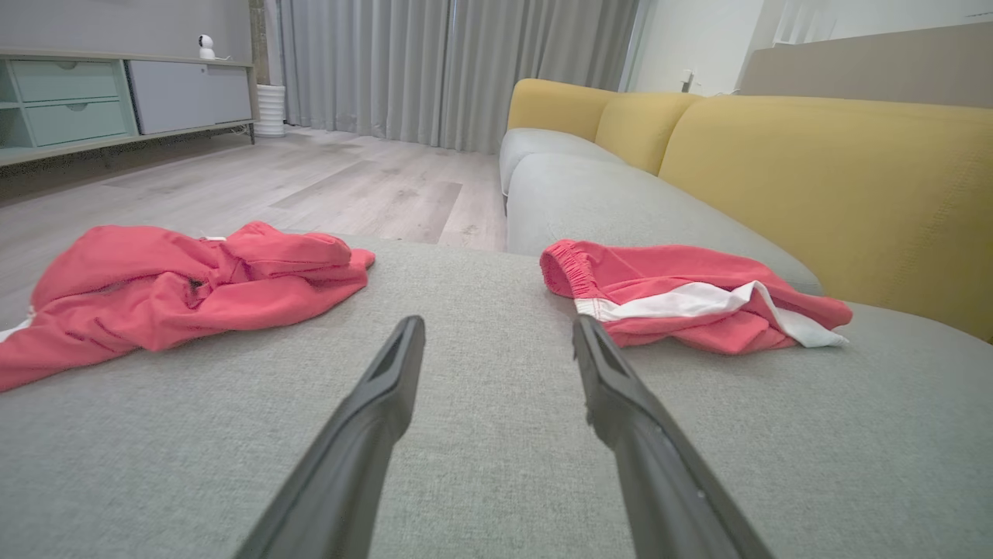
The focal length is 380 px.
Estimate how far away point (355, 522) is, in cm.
6.0
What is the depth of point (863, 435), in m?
0.25
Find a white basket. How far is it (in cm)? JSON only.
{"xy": [270, 129], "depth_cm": 282.4}
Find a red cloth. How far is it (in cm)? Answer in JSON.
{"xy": [150, 288], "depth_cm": 25.8}
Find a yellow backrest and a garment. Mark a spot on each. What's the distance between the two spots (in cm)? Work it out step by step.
Yellow backrest: at (853, 177), depth ≈ 71.7 cm
Garment: at (701, 296), depth ≈ 31.3 cm
Offset across the image ≈ 58.2 cm
Depth offset = 71.7 - 31.3 = 40.4 cm
Straight-line distance = √(offset across the image² + depth offset²) = √(58.2² + 40.4²) = 70.8 cm
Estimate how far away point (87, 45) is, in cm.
165.0
